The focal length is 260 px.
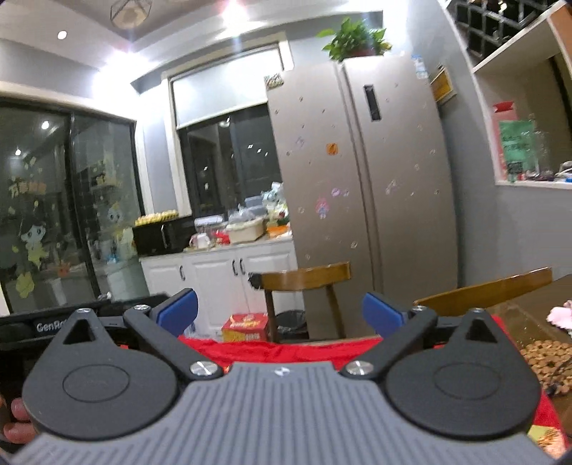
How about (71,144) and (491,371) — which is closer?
(491,371)

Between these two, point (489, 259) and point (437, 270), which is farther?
point (437, 270)

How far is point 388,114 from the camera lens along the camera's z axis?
1.229 m

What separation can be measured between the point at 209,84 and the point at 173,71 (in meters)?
0.430

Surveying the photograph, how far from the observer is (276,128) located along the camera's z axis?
52.65 inches

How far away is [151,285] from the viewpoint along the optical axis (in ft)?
6.749

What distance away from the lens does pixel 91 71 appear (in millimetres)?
1540

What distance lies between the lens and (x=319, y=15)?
5.667 feet

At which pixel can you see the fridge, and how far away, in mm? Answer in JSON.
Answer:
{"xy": [361, 193], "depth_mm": 1319}

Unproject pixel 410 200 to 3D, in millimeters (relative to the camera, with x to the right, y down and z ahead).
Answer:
(662, -137, 1276)

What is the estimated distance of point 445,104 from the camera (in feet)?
3.901

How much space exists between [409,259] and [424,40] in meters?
1.321

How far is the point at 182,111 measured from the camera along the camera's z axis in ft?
7.349

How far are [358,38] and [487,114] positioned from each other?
0.873 meters

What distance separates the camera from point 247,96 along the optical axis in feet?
6.922

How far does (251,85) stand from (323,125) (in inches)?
45.84

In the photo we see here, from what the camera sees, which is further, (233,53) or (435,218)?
(233,53)

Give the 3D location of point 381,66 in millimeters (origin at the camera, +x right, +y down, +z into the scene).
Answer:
(536, -874, 1190)
